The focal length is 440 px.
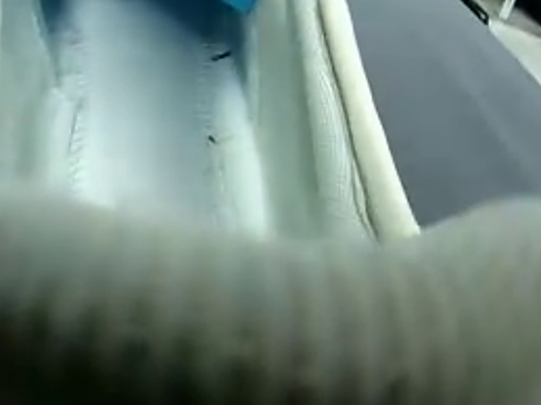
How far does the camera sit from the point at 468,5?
8.735 feet

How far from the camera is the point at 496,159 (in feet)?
0.815

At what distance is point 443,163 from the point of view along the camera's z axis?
22.7 cm

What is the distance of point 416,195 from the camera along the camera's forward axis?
0.672ft

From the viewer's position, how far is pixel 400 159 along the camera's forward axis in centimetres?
21.8

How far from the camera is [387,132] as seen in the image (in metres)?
0.229

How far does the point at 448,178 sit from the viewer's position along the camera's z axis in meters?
0.220
